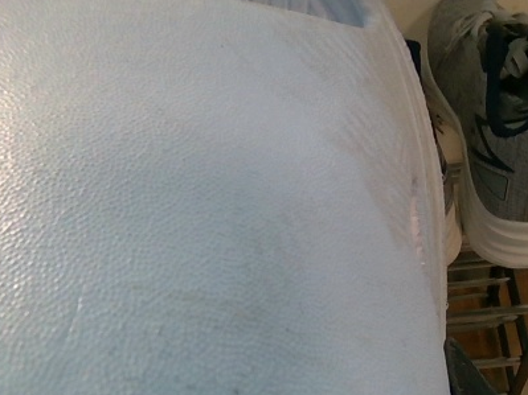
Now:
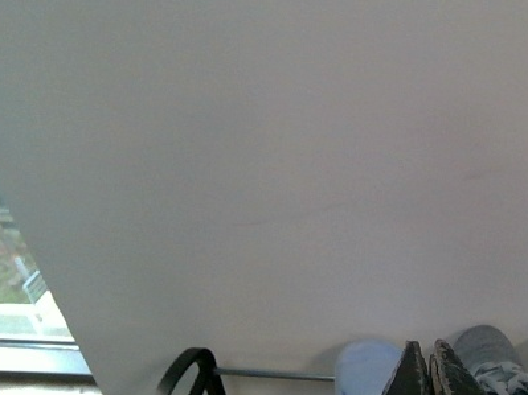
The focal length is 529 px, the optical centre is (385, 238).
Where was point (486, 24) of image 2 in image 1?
out of view
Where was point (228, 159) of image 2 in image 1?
out of view
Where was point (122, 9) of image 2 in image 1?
out of view
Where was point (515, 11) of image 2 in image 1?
out of view
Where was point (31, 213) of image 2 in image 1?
out of view
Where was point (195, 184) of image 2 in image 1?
out of view
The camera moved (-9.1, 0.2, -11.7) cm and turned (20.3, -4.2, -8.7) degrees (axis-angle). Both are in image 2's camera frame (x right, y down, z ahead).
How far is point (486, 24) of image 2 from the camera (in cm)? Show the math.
Match in image 1: out of view, so can't triangulate
Depth by eye ≈ 42.0 cm
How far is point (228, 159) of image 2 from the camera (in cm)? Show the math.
Match in image 1: out of view, so can't triangulate
Depth by eye ≈ 50.4 cm
